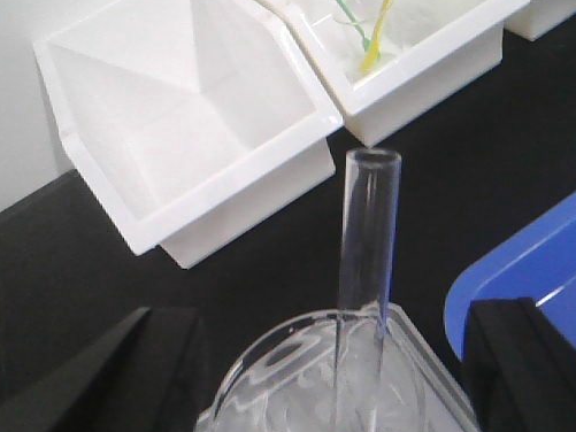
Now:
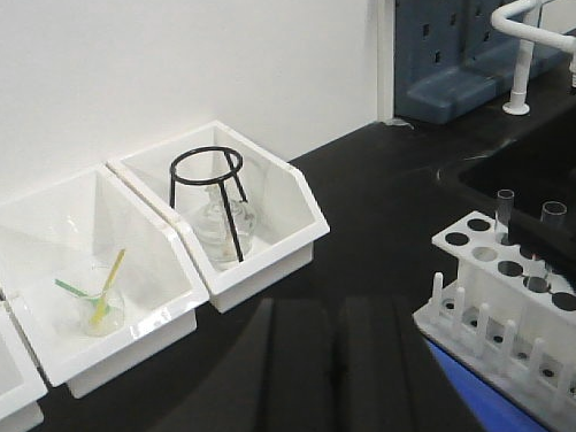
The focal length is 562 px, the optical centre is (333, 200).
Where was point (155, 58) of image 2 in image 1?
out of view
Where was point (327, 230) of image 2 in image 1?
out of view
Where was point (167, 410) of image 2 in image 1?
[489, 152]
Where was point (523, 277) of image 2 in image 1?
out of view
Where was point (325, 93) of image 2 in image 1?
out of view
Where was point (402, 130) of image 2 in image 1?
out of view
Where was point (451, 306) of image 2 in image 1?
out of view
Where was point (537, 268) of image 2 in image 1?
out of view
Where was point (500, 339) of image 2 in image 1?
out of view
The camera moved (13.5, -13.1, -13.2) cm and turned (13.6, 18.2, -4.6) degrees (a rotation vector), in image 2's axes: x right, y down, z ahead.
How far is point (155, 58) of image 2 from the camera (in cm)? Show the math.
Match in image 1: out of view, so can't triangulate
Estimated depth ≈ 68.1 cm
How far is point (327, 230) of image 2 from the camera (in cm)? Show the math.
Match in image 1: out of view, so can't triangulate
Estimated depth ≈ 64.8 cm
